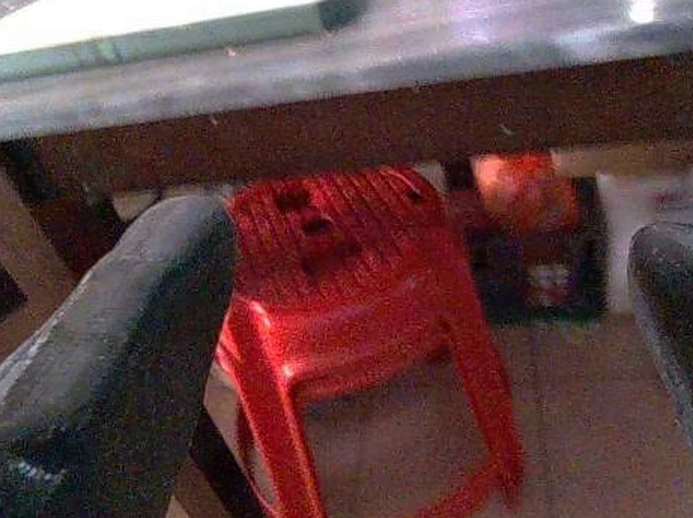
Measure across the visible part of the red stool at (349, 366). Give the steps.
Real size ≈ 29.2 cm
Endpoints: (235, 395), (488, 332)
Size in the image = √((488 - 235)² + (395 - 332)²) = 261 px
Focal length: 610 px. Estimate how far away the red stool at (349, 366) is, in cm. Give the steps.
Distance from the camera = focal length × real size / size in the image = 610 × 29.2 / 261 = 68.2 cm
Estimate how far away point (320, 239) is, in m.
0.686
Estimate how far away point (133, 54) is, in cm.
45.5
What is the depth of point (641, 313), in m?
0.101
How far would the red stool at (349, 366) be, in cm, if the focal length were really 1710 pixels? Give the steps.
Distance from the camera = focal length × real size / size in the image = 1710 × 29.2 / 261 = 191.3 cm
